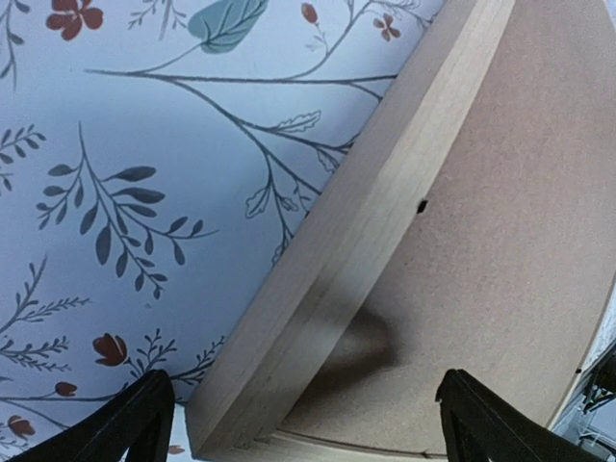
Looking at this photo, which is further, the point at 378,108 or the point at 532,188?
the point at 532,188

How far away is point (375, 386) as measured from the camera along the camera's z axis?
120 millimetres

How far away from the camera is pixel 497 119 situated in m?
0.120

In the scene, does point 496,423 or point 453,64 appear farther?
point 453,64

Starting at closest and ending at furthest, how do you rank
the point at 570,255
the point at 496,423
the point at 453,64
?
the point at 496,423, the point at 453,64, the point at 570,255

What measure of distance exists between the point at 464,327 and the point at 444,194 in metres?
0.064

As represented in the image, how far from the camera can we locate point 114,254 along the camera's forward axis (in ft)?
0.276

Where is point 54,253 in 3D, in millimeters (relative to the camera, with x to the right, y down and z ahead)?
(-73, 8, 76)

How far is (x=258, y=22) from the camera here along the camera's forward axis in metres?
0.090

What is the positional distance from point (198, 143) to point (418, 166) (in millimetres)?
63

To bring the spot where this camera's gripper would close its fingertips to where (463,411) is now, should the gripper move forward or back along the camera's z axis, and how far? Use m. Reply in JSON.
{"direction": "back", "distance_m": 0.018}

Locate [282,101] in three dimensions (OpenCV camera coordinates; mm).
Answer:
(-7, -39, 98)

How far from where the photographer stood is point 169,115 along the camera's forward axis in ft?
0.279

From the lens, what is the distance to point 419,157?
0.089 meters

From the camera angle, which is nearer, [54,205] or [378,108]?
[54,205]

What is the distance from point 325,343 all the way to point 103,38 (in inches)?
4.34

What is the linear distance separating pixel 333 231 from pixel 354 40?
70 millimetres

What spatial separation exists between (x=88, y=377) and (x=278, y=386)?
0.211ft

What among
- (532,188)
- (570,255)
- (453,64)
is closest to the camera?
(453,64)

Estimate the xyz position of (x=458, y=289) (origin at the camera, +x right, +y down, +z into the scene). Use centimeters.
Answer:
(6.5, 2.6, 12.6)

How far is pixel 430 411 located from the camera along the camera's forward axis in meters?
0.136

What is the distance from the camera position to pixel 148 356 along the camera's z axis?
9.2 cm

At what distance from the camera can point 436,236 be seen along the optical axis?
117mm

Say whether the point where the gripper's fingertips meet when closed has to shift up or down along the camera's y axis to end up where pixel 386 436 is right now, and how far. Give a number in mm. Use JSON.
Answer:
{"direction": "down", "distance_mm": 46}

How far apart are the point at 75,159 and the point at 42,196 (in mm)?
15

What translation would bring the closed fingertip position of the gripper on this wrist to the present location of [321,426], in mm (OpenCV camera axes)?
(6, 28, 20)

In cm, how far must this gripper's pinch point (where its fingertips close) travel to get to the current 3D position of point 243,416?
2.1
